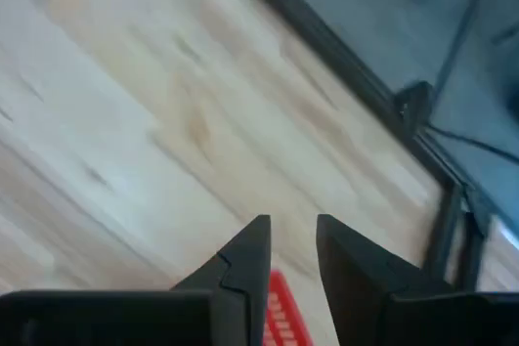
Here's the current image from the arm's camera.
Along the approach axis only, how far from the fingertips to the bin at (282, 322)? 8.4 cm in the pointing direction.
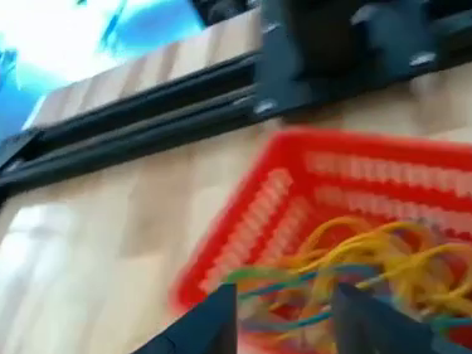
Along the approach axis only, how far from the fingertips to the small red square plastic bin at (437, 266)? 7.4 cm in the pointing direction.
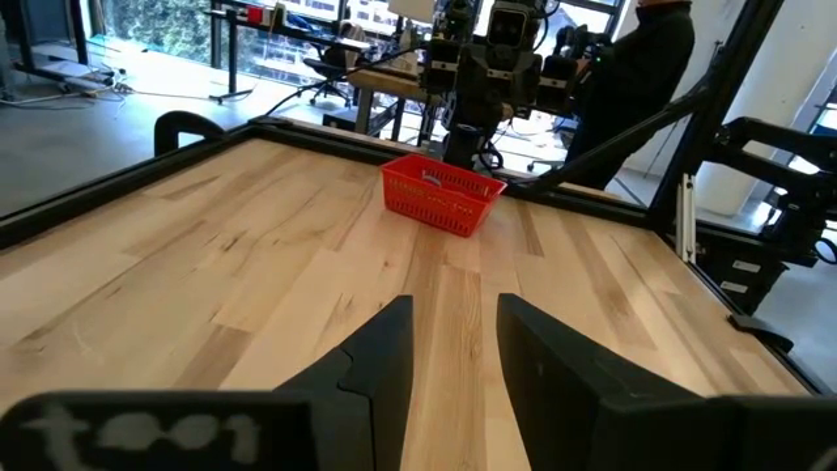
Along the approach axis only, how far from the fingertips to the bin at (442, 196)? 42.2 cm in the pointing direction.
